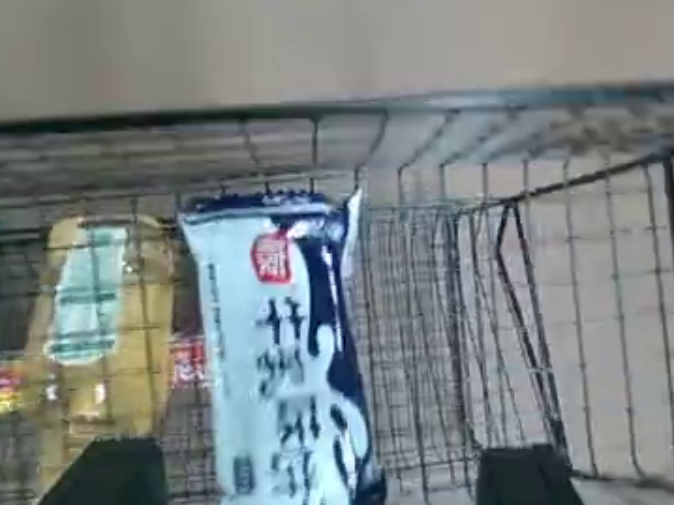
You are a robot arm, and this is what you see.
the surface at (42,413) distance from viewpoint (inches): 12.6
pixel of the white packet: (280,365)
